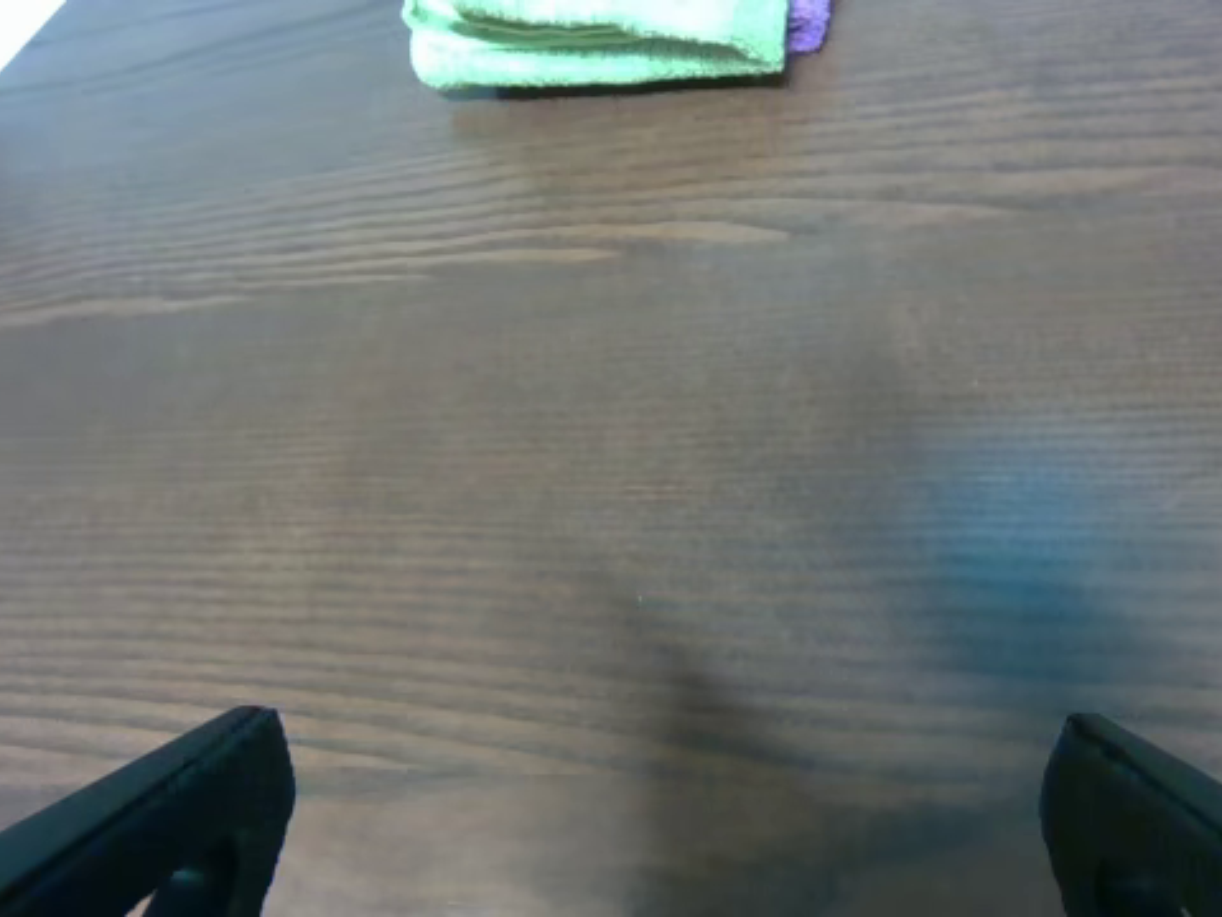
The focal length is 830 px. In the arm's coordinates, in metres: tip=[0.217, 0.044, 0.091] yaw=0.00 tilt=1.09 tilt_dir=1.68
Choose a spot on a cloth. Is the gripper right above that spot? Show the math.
Cloth: pixel (490, 42)
Where the gripper would land: (753, 886)
Offset right in the picture ≈ -0.087 m
Offset up in the picture ≈ 0.318 m
Picture right, in the arm's axes = (cos(yaw), sin(yaw)) = (cos(0.00), sin(0.00)) = (1.000, 0.000)
Picture up, in the arm's axes = (-sin(yaw), cos(yaw)) = (0.000, 1.000)
Move = offset right × picture right + offset up × picture up = -0.087 × (1.000, 0.000) + 0.318 × (0.000, 1.000) = (-0.087, 0.318) m
New position = tip + move = (0.217, 0.044) + (-0.087, 0.318) = (0.130, 0.362) m
Length of the move = √((-0.087)² + 0.318²) = 0.330 m
Lined up (within 0.02 m)? 0.330 ≥ 0.02, so no
